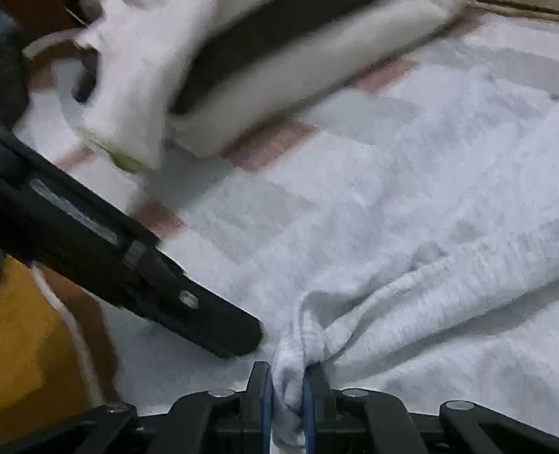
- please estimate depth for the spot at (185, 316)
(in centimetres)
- The depth is 19.5 centimetres.
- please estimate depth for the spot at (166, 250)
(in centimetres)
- The depth is 32.0 centimetres.
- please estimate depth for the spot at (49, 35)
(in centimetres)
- The depth is 60.4 centimetres.
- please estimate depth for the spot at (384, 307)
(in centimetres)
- The depth is 16.9 centimetres.
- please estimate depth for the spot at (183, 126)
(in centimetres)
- The depth is 38.5 centimetres.
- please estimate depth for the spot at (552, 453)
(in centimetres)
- The depth is 6.4 centimetres.
